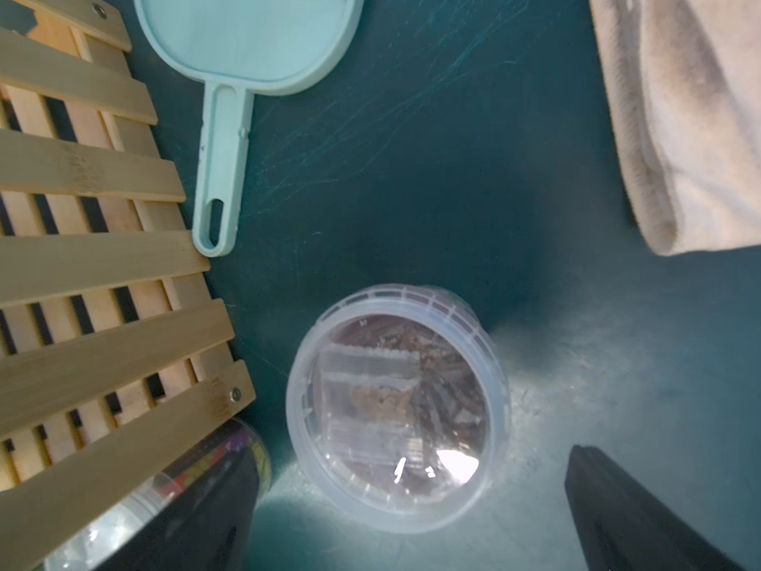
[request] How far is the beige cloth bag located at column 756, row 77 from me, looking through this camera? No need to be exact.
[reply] About 121 millimetres
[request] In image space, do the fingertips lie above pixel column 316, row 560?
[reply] Yes
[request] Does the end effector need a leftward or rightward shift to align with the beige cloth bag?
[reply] Right
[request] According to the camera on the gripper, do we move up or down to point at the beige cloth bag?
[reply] Up
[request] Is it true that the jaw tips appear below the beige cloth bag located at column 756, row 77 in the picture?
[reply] Yes
